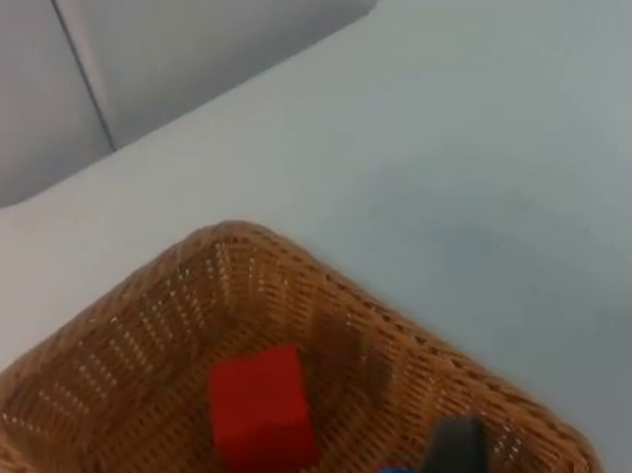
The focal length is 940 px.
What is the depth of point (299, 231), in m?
0.663
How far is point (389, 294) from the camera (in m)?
0.620
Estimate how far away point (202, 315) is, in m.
0.581
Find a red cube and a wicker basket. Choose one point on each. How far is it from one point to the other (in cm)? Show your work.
Red cube: pixel (260, 412), depth ≈ 48.9 cm
Wicker basket: pixel (93, 423), depth ≈ 53.9 cm
Difference in the image plane ≈ 10.5 cm
Depth difference = 53.9 - 48.9 = 5.0 cm
Straight-line distance = √(difference in the image plane² + depth difference²) = √(10.5² + 5.0²) = 11.6 cm
